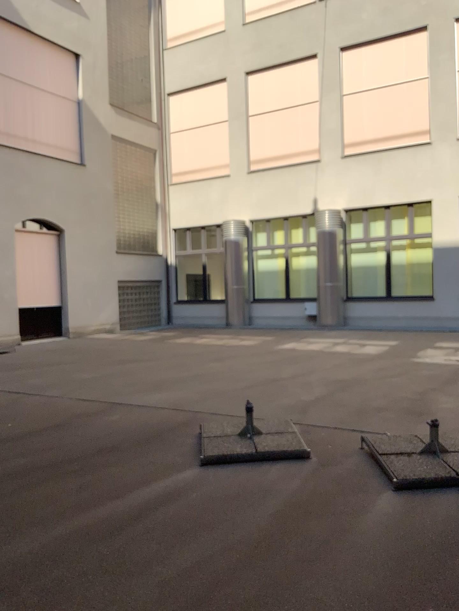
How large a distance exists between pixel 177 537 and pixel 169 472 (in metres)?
0.99

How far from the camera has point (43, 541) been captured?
294 cm

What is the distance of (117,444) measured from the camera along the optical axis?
4.55 m

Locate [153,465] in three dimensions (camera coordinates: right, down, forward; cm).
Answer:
(-61, 127, 405)

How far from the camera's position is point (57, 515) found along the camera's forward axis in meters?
3.26

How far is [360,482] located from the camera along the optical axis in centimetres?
356

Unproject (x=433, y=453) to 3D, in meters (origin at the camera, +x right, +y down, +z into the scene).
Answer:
(1.45, 1.08, 3.71)

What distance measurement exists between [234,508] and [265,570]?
702 millimetres

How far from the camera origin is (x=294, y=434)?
14.7 feet

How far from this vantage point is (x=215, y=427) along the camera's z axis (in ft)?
16.0

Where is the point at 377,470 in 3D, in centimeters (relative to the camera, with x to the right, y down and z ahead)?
(106, 120, 373)

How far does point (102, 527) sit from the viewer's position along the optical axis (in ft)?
10.1

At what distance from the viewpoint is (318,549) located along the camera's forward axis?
273 cm

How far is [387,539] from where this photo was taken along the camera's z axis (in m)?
2.80
